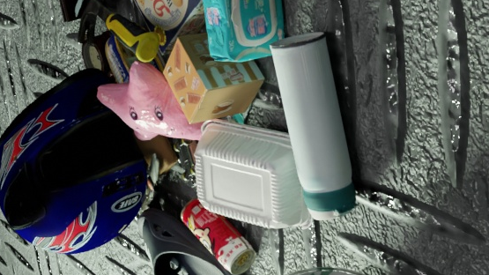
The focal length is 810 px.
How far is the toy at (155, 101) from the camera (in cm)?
121.1
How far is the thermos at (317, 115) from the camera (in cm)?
97.3
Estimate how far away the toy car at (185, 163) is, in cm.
128.4
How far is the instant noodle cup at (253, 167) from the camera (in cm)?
109.0
